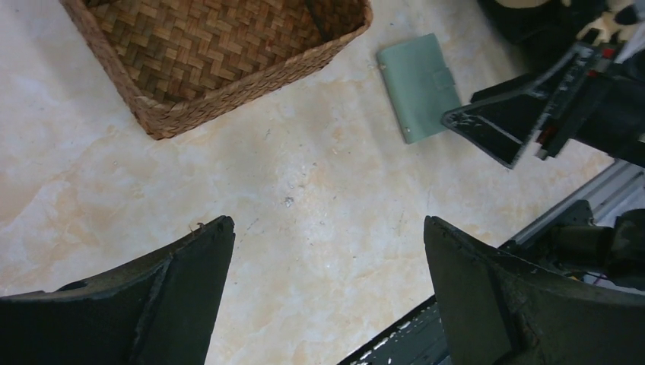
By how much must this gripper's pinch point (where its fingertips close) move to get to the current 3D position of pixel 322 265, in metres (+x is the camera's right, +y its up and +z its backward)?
(-0.005, -0.060, -0.166)

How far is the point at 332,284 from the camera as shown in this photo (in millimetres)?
319

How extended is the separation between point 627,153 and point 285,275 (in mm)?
297

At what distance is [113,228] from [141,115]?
88 millimetres

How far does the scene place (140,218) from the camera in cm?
24.9

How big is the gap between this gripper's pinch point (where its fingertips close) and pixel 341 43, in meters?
0.166

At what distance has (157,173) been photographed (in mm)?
256

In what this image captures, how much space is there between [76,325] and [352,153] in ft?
0.963

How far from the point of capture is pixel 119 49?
0.248 meters

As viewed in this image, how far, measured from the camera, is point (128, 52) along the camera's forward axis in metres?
0.251

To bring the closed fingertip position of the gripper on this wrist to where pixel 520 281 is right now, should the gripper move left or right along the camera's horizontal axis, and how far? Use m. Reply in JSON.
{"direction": "right", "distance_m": 0.046}

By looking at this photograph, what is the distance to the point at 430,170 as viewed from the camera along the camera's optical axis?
0.384m

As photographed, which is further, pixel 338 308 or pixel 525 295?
pixel 338 308

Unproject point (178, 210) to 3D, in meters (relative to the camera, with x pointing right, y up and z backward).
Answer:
(-0.120, -0.022, -0.262)

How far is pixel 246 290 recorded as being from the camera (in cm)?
28.2

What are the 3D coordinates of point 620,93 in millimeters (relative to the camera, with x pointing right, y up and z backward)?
(223, 68, -248)

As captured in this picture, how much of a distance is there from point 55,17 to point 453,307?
0.311 metres

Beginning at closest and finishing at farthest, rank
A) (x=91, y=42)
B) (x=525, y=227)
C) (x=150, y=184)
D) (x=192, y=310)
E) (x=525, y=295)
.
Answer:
(x=525, y=295) → (x=192, y=310) → (x=91, y=42) → (x=150, y=184) → (x=525, y=227)

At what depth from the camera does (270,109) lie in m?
0.301

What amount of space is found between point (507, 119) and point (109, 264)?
0.333 meters

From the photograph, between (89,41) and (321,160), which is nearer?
(89,41)

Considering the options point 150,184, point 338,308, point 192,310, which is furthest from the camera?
point 338,308

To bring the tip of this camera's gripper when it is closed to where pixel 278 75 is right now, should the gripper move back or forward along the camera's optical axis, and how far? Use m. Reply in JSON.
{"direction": "forward", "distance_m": 0.104}

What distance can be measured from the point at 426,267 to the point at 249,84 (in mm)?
275

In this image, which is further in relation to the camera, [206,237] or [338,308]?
[338,308]

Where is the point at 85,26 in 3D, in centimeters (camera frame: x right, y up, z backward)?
(-14.6, 9.4, -19.6)

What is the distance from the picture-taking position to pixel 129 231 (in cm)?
24.6
